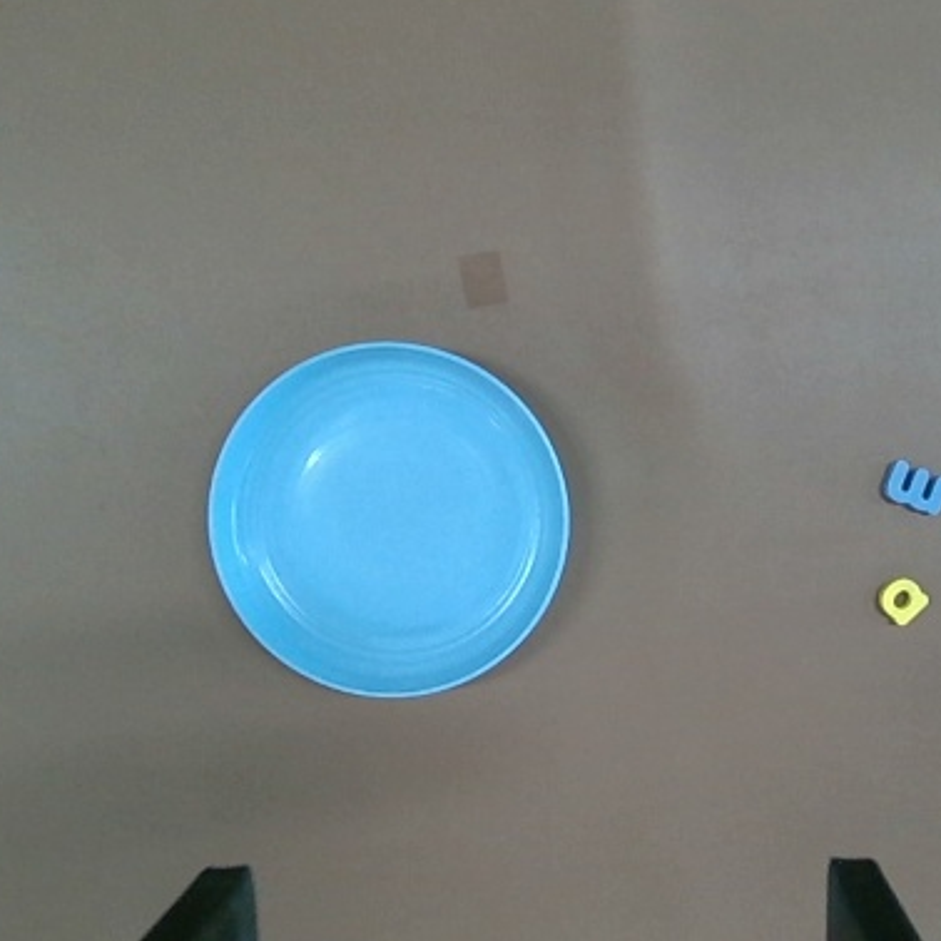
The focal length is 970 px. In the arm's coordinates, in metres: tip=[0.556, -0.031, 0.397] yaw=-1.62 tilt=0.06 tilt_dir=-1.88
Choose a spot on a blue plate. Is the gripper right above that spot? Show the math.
Blue plate: pixel (387, 519)
Spot straight below the gripper: (552, 556)
Offset right in the picture ≈ -0.094 m
Offset up in the picture ≈ 0.022 m
Picture right, in the arm's axes = (cos(yaw), sin(yaw)) = (cos(-1.62), sin(-1.62)) = (-0.049, -0.999)
Picture up, in the arm's axes = (-sin(yaw), cos(yaw)) = (0.999, -0.049)
Move = offset right × picture right + offset up × picture up = -0.094 × (-0.049, -0.999) + 0.022 × (0.999, -0.049) = (0.027, 0.093) m
Goal = tip + move = (0.556, -0.031) + (0.027, 0.093) = (0.583, 0.062) m
Distance to move = √(0.027² + 0.093²) = 0.097 m
Lined up (within 0.02 m)? 0.097 ≥ 0.02, so no
